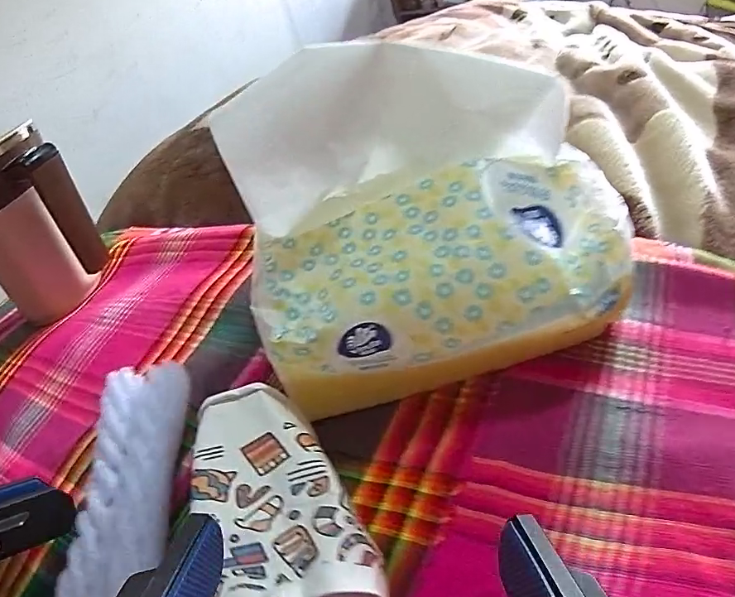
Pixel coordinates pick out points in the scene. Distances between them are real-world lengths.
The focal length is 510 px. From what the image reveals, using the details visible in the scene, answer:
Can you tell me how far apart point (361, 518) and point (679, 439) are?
0.358ft

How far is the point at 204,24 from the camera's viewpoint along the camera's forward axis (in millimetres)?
1355

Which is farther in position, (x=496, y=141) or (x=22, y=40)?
(x=22, y=40)

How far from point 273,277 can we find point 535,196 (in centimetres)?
9.8

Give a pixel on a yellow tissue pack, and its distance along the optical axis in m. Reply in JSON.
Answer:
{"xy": [434, 270], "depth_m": 0.161}

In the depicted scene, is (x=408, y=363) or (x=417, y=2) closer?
(x=408, y=363)

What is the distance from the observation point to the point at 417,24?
972 millimetres

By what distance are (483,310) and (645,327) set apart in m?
0.080

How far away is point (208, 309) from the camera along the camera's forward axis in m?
0.260

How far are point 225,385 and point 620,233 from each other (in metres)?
0.171

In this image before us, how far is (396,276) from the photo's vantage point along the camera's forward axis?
0.163 m

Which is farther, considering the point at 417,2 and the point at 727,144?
the point at 417,2

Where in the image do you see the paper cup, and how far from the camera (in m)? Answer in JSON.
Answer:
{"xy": [284, 535], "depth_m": 0.123}

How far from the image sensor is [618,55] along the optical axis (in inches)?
23.53

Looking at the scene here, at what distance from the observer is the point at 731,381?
0.153m

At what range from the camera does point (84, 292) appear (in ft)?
1.078

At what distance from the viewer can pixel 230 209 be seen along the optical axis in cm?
47.5

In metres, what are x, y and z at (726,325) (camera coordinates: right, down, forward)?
(0.148, 0.004, 0.174)

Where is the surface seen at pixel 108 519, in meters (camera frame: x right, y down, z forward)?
(-0.081, 0.065, 0.132)
